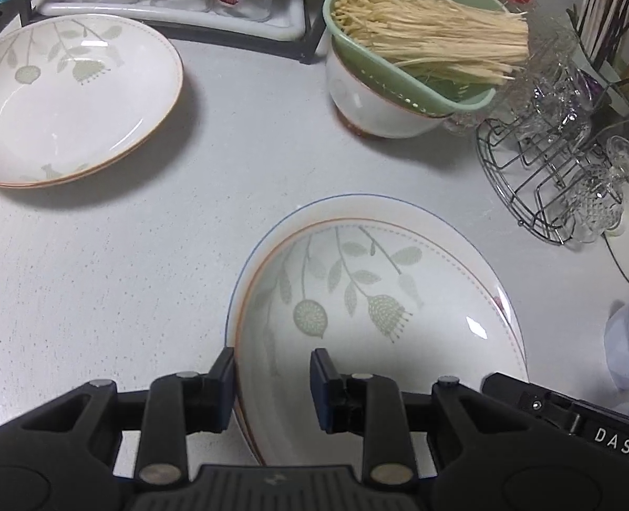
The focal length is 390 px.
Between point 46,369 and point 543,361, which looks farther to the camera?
point 543,361

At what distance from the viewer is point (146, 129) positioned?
0.223m

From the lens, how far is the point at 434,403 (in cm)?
9.6

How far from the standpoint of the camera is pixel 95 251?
0.681 feet

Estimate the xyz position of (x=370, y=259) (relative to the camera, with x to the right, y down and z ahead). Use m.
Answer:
(0.034, 0.002, 0.238)

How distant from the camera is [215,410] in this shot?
0.101 m

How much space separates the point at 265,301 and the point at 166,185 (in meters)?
0.111

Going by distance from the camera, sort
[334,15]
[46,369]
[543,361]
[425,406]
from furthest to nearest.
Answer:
[543,361] > [334,15] > [46,369] > [425,406]

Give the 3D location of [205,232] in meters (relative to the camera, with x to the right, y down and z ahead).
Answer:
(-0.067, -0.014, 0.239)

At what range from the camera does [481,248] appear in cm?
32.5

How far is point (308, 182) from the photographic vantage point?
0.937ft

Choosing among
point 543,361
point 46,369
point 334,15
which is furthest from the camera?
point 543,361

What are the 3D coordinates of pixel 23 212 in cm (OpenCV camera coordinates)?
(-18.2, -2.9, 19.9)

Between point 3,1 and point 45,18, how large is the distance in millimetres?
119

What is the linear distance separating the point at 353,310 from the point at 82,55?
0.292 metres

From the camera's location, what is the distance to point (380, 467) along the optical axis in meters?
0.063

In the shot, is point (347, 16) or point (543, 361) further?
point (543, 361)

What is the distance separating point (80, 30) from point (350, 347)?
32.5 centimetres

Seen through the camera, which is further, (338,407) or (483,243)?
(483,243)

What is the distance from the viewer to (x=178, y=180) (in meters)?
0.248

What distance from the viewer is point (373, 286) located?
0.238 meters

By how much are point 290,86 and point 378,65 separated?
110 millimetres
